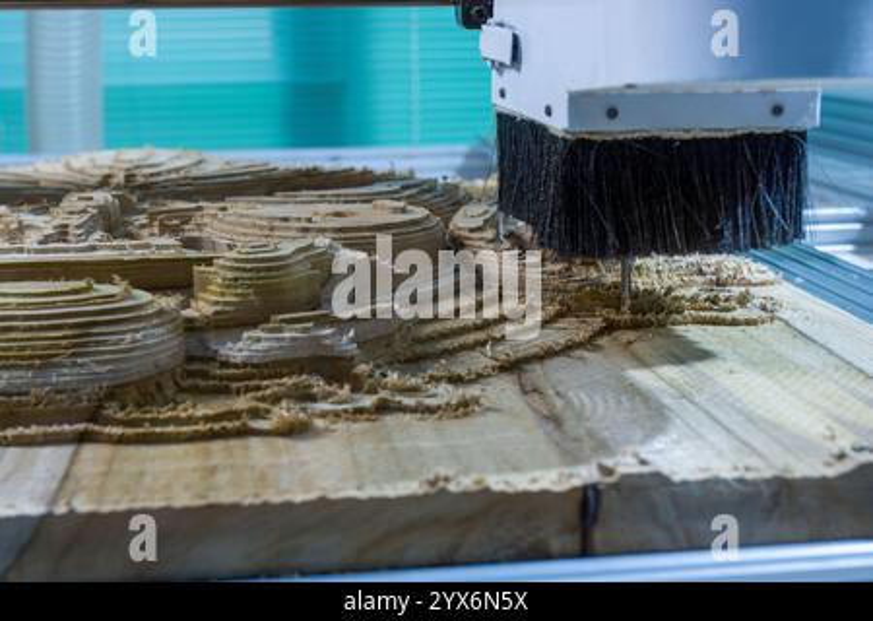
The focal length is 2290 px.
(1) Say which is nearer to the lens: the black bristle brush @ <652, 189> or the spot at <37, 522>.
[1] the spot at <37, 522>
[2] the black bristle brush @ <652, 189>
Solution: [1] the spot at <37, 522>
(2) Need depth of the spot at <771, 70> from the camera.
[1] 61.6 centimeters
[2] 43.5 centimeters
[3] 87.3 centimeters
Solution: [3] 87.3 centimeters
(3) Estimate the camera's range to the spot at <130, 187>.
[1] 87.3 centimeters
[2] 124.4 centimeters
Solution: [2] 124.4 centimeters
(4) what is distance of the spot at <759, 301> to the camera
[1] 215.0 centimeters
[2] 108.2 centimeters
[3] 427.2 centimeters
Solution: [2] 108.2 centimeters
